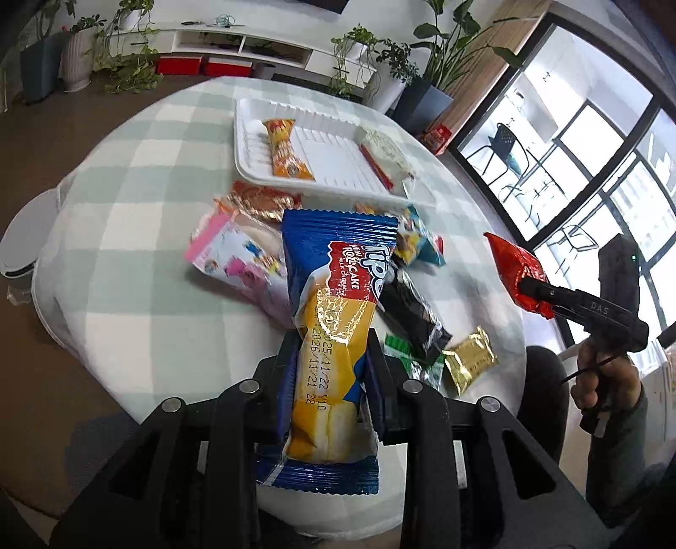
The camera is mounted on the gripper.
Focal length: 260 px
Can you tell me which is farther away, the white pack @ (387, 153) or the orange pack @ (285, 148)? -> the white pack
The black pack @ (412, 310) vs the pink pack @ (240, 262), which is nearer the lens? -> the pink pack
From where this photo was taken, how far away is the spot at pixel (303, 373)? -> 95 millimetres
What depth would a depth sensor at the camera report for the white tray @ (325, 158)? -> 347 millimetres
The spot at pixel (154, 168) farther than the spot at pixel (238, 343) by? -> 46 millimetres
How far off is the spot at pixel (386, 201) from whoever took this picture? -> 296 millimetres
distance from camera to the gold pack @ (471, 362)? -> 217 millimetres
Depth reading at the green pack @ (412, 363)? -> 202 millimetres
